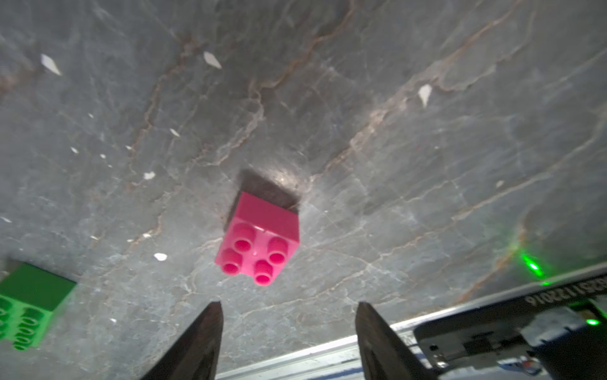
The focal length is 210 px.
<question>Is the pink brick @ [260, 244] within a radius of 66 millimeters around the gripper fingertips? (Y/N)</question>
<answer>Y</answer>
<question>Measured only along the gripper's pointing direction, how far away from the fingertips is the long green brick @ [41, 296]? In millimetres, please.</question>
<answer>27 millimeters</answer>
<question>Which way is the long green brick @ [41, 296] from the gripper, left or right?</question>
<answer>left</answer>
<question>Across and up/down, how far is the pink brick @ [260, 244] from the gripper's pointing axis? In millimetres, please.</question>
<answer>15 millimeters to the left and 24 millimeters up</answer>
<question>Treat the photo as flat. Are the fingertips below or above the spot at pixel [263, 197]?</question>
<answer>below</answer>
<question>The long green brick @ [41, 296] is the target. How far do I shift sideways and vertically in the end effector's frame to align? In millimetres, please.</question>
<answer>157 millimeters to the left and 26 millimeters down</answer>
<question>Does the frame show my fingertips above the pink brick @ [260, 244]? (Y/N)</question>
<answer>N</answer>
